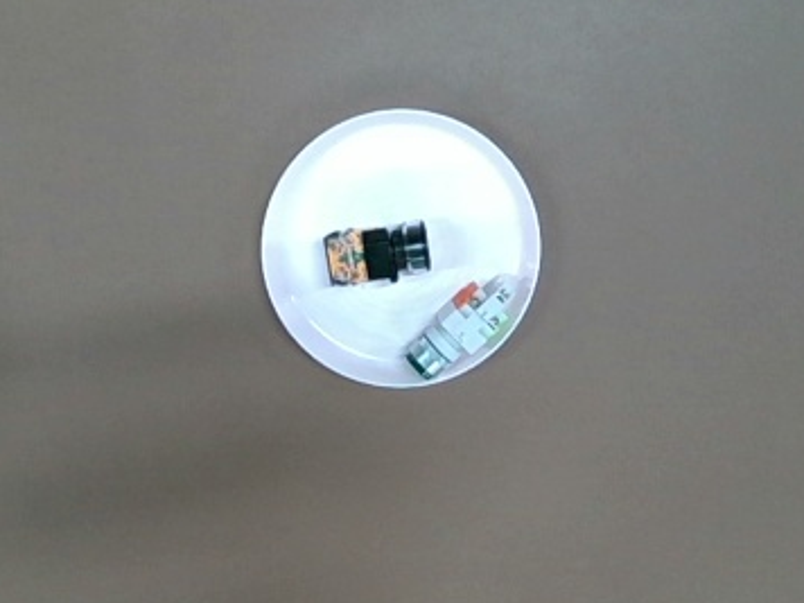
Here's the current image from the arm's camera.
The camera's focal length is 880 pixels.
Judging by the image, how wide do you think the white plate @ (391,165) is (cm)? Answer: approx. 18.5 cm
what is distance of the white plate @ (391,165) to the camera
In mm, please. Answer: approx. 581 mm
